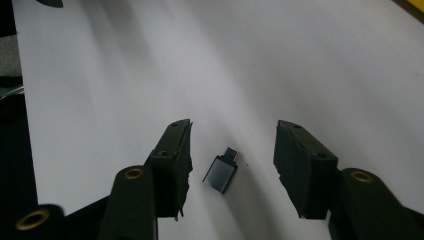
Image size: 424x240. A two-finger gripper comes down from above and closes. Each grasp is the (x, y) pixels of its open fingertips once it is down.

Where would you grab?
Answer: [[197, 155], [251, 183]]

